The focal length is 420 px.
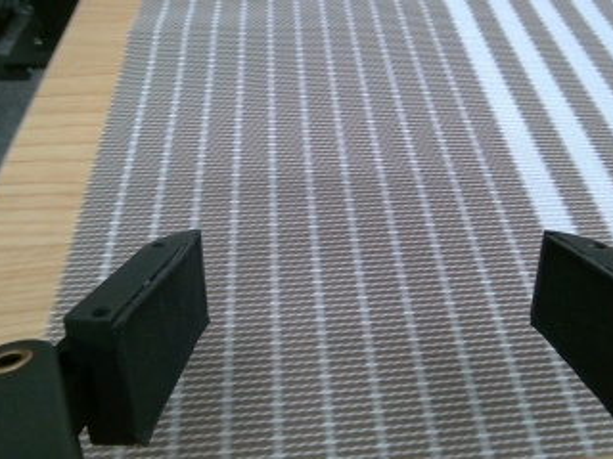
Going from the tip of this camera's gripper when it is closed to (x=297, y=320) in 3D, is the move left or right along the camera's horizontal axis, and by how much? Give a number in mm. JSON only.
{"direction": "left", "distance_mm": 19}

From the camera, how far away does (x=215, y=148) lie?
0.155 metres

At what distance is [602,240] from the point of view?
0.130 m

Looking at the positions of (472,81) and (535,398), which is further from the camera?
(472,81)

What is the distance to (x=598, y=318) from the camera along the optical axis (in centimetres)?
7.2

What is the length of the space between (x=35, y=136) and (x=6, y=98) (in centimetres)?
124.7

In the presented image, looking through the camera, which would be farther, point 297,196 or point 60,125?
point 60,125

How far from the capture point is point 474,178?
0.145 meters

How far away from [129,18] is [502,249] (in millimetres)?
194

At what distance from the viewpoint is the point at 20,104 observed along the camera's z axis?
3.729ft

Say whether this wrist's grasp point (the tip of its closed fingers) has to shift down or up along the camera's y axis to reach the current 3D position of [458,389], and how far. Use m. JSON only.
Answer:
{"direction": "down", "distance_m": 0.035}

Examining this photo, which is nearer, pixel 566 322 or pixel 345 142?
pixel 566 322

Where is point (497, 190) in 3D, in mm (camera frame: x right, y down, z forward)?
(67, -14, 142)

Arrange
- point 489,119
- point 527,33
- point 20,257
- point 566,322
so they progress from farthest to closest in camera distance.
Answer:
point 527,33, point 489,119, point 20,257, point 566,322

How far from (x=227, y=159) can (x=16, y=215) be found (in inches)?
2.78

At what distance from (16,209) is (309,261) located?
3.93 inches

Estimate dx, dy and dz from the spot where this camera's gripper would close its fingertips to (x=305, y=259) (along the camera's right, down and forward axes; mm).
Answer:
(-17, 2, 17)

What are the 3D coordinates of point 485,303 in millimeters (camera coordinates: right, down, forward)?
(53, 22, 120)

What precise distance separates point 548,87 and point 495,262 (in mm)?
95

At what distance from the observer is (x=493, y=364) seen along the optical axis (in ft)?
0.362

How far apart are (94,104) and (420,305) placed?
0.481 feet

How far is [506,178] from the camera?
0.145 m

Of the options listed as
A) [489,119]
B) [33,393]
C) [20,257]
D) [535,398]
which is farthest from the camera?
[489,119]

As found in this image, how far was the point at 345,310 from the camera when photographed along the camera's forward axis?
0.394 feet

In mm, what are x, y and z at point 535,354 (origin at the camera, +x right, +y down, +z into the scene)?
(64, 35, 111)

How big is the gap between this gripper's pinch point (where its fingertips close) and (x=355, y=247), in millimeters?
19

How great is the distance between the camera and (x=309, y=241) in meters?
0.133
